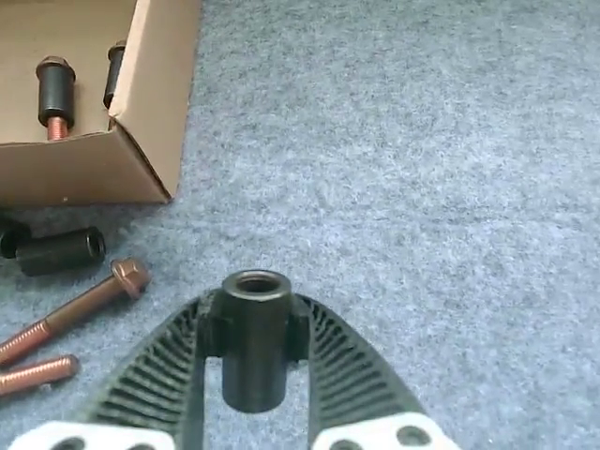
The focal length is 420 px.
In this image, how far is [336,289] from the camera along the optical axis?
20.5 cm

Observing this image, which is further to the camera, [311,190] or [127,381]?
[311,190]

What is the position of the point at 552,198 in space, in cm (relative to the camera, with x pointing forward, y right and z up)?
(21.4, 12.8, 0.8)

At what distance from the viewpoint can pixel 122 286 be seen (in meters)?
0.195

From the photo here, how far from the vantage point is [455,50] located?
0.871ft

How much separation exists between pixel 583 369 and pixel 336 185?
0.137 metres

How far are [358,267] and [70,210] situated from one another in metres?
0.160

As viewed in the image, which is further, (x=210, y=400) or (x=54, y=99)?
(x=54, y=99)

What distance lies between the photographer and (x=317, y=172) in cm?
23.5

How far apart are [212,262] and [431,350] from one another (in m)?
0.111

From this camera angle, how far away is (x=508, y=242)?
20.6 centimetres

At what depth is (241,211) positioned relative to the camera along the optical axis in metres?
0.229

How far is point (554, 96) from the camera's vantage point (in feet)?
0.796

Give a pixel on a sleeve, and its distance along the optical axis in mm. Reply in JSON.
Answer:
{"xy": [252, 337], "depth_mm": 109}

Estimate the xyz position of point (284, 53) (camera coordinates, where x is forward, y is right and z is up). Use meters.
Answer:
(0.279, -0.007, 0.105)

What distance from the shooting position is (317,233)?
219 mm

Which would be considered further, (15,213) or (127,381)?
(15,213)

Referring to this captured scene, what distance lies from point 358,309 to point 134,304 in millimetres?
108
